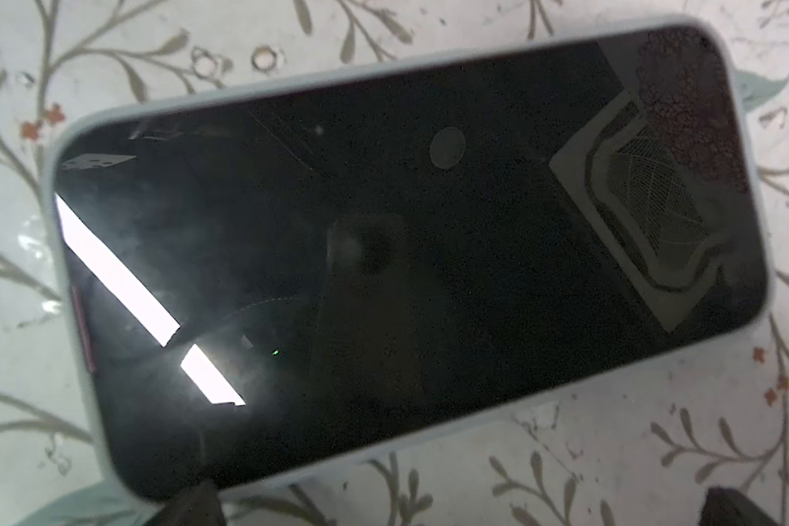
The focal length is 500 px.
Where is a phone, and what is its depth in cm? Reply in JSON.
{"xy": [356, 258], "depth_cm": 10.8}
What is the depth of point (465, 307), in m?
0.111
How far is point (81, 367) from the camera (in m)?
0.101
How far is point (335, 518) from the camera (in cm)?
10.9
